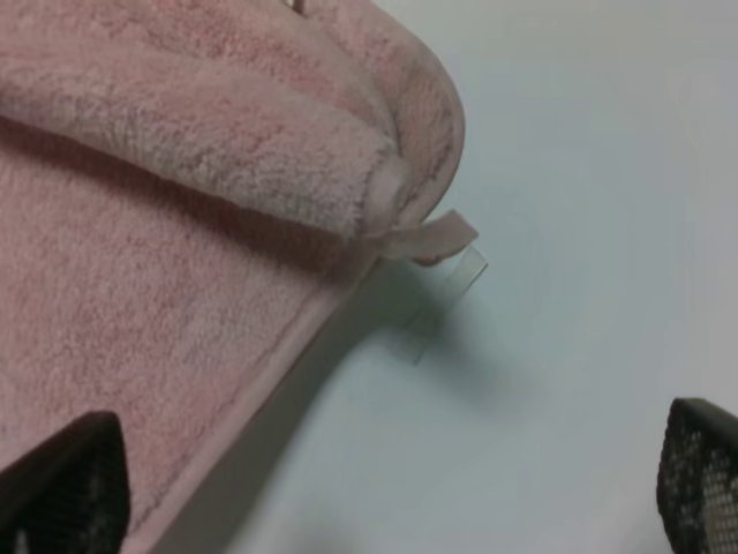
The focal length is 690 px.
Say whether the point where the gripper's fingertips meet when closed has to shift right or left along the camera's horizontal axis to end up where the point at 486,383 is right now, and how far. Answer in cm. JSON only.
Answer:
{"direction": "right", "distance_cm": 3.3}

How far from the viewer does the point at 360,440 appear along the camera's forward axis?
0.698 ft

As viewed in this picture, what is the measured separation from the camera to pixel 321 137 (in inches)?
6.13

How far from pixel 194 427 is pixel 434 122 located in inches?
4.33

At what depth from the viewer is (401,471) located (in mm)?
214

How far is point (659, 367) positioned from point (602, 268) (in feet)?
0.118

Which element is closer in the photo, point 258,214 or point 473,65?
point 258,214

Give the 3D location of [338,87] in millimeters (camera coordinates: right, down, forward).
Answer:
(-8, -56, 202)

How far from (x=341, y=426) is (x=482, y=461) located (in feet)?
0.148

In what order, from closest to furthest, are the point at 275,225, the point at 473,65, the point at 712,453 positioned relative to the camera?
the point at 712,453, the point at 275,225, the point at 473,65

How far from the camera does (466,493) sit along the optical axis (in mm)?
215

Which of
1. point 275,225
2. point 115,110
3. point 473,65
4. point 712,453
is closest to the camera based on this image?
point 712,453

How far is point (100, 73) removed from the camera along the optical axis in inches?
6.24

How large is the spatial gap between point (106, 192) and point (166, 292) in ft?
0.107

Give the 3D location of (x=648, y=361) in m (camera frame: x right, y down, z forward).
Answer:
(0.089, 0.025, 0.222)

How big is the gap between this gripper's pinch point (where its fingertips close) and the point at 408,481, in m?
0.099

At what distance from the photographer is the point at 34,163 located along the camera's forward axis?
0.640 ft

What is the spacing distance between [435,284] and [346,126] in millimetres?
73

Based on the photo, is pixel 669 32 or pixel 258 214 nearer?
pixel 258 214

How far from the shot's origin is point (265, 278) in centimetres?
19.2

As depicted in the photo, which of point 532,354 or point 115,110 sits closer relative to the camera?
point 115,110

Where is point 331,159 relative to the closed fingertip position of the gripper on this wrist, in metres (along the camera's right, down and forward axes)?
(-0.012, -0.057, 0.034)

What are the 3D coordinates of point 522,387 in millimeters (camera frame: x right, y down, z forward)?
(49, 33, 218)

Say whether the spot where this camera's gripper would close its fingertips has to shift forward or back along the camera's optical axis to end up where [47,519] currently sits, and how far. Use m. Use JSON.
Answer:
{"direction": "back", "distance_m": 0.027}

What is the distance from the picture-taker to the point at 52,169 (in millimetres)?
195

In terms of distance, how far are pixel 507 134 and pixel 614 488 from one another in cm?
11.6

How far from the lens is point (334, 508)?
0.211 m
